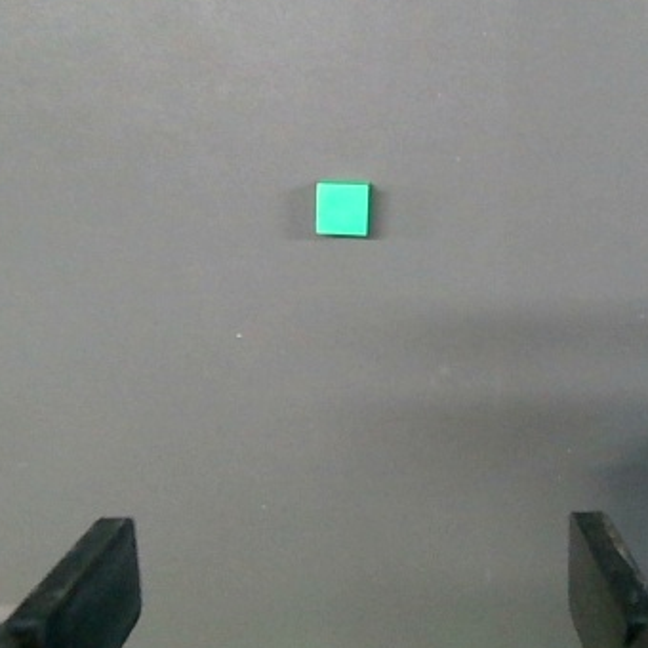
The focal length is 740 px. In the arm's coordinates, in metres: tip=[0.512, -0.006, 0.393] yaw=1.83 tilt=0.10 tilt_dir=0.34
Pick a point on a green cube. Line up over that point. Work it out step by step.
Green cube: pixel (344, 201)
Spot straight below the gripper: (383, 267)
Offset right in the image ≈ -0.027 m
Offset up in the image ≈ 0.052 m
Image right, in the arm's axes = (cos(yaw), sin(yaw)) = (cos(1.83), sin(1.83)) = (-0.256, 0.967)
Image up, in the arm's axes = (-sin(yaw), cos(yaw)) = (-0.967, -0.256)
Move = offset right × image right + offset up × image up = -0.027 × (-0.256, 0.967) + 0.052 × (-0.967, -0.256) = (-0.043, -0.039) m
Goal = tip + move = (0.512, -0.006) + (-0.043, -0.039) = (0.469, -0.045) m
Length of the move = √((-0.043)² + (-0.039)²) = 0.058 m
Lined up before moving (within 0.02 m)? 0.058 ≥ 0.02, so no
